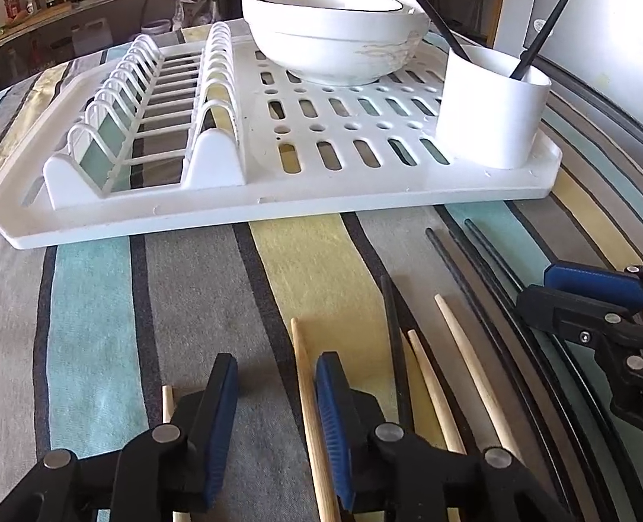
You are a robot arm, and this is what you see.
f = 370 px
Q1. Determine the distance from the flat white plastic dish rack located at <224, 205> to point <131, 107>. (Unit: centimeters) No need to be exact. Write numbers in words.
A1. sixteen centimetres

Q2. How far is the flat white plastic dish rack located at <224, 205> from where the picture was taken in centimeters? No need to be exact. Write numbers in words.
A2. sixteen centimetres

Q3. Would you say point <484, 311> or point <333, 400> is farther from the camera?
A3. point <484, 311>

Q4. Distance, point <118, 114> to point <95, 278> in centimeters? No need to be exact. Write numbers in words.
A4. fourteen centimetres

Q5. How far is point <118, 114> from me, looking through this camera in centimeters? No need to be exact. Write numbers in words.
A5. twenty-two centimetres

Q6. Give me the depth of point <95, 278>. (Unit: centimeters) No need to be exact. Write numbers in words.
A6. fifteen centimetres

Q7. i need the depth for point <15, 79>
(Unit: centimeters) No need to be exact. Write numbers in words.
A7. eighty-six centimetres

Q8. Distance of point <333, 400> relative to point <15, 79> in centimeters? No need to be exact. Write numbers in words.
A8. one hundred fifty-two centimetres

